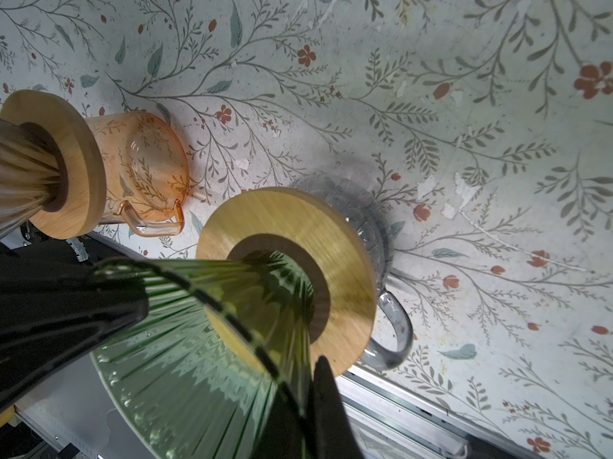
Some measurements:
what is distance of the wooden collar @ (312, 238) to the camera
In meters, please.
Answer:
The distance between the lens and the wooden collar @ (312, 238) is 0.114 m.
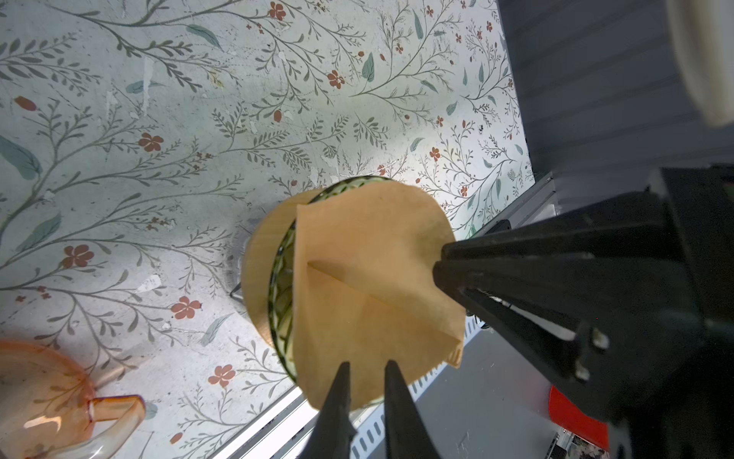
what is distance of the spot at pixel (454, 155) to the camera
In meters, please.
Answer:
The distance between the lens and the spot at pixel (454, 155) is 0.388 m.
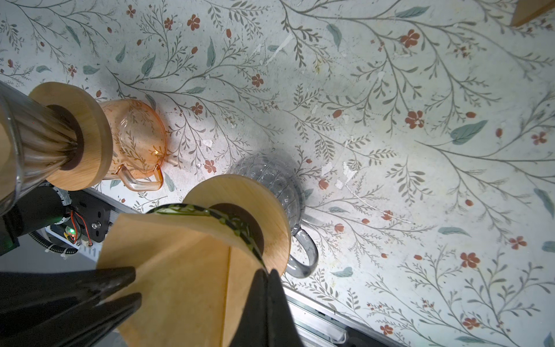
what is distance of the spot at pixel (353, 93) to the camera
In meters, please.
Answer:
The distance between the lens and the spot at pixel (353, 93) is 0.217 m.
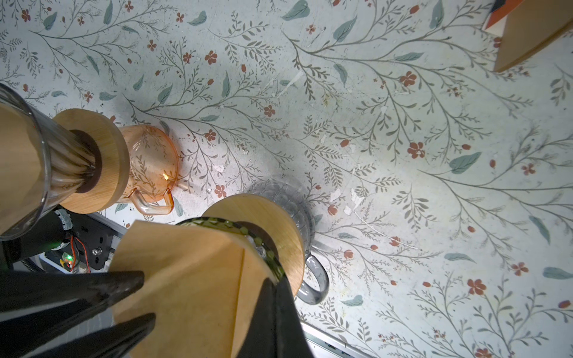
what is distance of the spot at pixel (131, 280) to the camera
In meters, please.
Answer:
The distance between the lens and the spot at pixel (131, 280) is 0.108 m.
